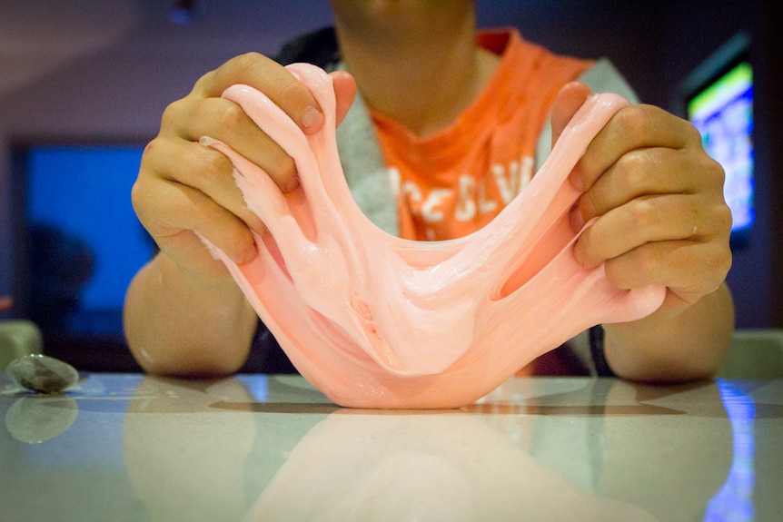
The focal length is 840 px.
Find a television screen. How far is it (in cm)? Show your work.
Position in the image: (728, 134)
Edges: (723, 65), (743, 236)
Size in the image = √((743 - 723)² + (236 - 65)²) = 172 px
Actual size ≈ 52.0 cm
Distance = focal length × actual size / size in the image = 840 × 52.0 / 172 = 254.0 cm
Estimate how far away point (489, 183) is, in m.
1.26
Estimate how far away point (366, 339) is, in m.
0.81
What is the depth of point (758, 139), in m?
2.49
